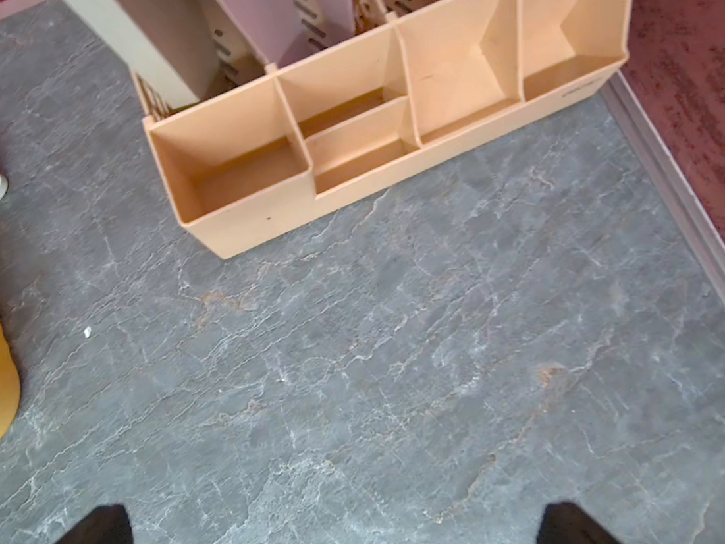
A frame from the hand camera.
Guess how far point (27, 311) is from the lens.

32.6 cm

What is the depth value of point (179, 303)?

33.3 cm

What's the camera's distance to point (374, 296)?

34.2 cm

